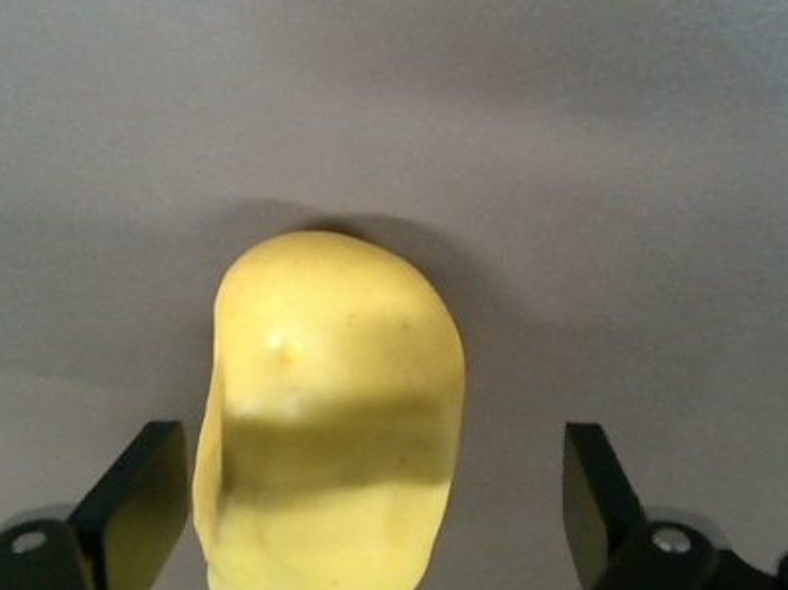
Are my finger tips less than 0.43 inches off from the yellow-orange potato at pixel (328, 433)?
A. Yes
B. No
B
